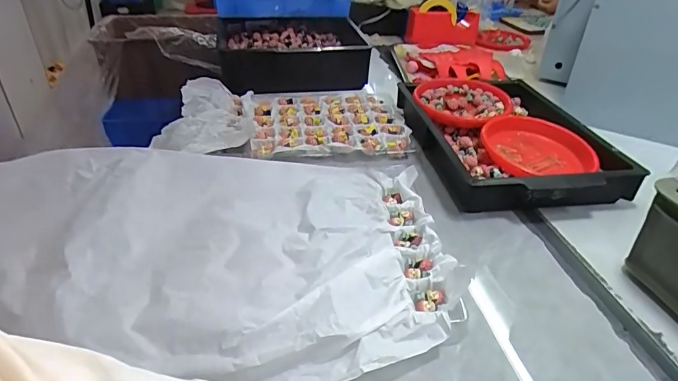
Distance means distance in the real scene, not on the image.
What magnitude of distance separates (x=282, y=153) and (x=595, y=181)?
0.467 m

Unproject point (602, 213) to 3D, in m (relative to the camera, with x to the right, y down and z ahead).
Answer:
(0.396, 0.035, 0.660)

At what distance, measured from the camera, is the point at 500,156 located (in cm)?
71.1

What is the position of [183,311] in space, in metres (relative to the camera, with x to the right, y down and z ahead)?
(-0.154, 0.120, 0.436)

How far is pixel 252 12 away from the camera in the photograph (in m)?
1.243

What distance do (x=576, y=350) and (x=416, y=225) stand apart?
0.219 metres

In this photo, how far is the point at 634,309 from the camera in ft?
1.639

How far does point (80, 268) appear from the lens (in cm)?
46.6

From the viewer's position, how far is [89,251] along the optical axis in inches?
19.06

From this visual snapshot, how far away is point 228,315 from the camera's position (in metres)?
0.434

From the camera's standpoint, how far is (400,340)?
42.6 centimetres

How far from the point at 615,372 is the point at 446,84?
614 millimetres

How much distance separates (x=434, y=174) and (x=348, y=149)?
153mm

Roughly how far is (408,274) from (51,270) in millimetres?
382

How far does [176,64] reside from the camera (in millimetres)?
1679

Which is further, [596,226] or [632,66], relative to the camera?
[632,66]

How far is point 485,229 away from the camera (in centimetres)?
61.7

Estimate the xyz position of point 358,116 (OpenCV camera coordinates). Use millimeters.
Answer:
(38, -143, 851)

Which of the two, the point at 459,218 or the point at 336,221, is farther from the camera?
the point at 459,218

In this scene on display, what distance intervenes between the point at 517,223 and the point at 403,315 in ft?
0.894

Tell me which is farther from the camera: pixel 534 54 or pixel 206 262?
pixel 534 54

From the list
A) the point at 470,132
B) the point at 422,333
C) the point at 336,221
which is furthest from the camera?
the point at 470,132

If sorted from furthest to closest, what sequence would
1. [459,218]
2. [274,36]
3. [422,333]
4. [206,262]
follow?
1. [274,36]
2. [459,218]
3. [206,262]
4. [422,333]
